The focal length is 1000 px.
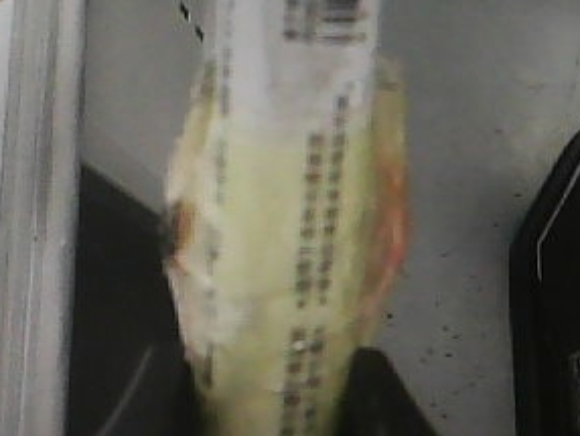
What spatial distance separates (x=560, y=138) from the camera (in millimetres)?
1068

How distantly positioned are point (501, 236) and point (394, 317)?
0.461 feet

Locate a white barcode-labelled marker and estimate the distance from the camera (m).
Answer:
(301, 100), 0.091 m

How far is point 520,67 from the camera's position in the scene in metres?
1.089

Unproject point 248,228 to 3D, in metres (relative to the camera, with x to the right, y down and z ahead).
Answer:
(-0.004, 0.001, 0.096)

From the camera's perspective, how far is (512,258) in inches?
40.64

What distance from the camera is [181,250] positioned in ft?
0.353

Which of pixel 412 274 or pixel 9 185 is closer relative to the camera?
pixel 9 185

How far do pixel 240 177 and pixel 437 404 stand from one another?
95.9cm

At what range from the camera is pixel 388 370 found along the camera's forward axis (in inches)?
4.33

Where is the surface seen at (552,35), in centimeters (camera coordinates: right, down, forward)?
(28.8, -20.0, 109.3)

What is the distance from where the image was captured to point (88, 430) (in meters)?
0.261

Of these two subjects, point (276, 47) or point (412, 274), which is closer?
point (276, 47)

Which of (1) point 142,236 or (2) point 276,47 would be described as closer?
(2) point 276,47

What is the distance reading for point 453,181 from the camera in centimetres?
106.9

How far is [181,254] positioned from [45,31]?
0.544 ft

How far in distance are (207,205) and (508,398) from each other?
961 mm

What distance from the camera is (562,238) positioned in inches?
36.97
